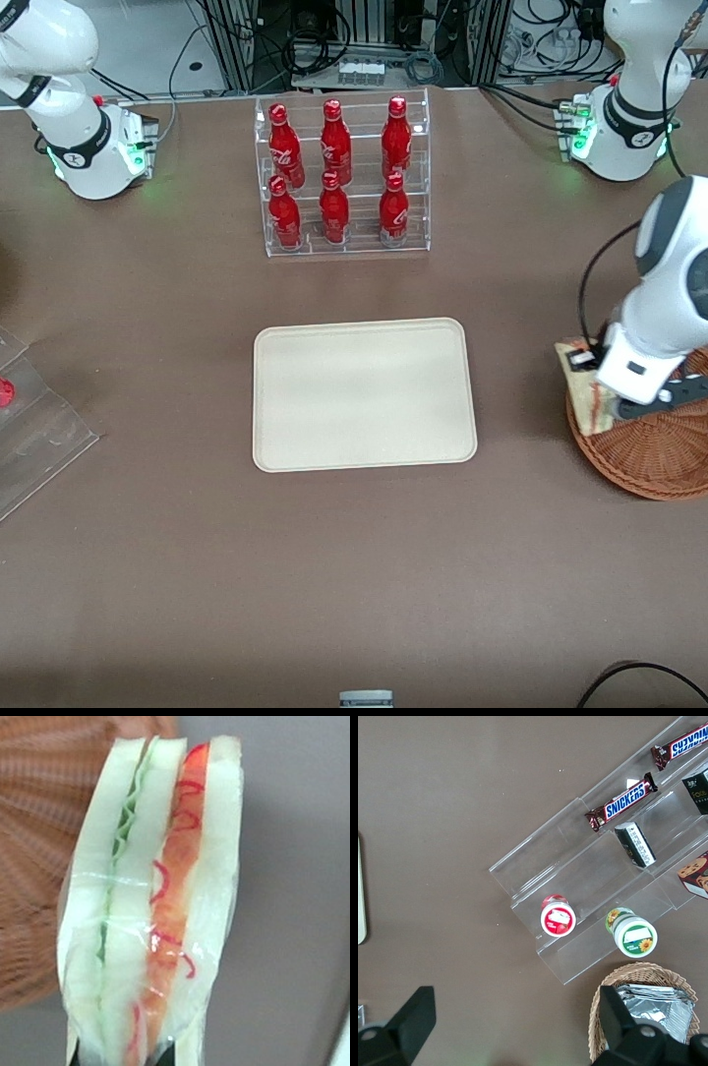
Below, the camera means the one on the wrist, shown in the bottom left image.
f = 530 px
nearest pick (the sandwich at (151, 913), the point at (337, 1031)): The sandwich at (151, 913)
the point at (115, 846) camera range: 15.5 centimeters
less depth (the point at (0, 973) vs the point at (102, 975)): The point at (102, 975)
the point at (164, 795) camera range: 16.9 centimeters
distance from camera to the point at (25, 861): 32.7 centimeters
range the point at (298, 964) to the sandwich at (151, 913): 24.1 centimeters
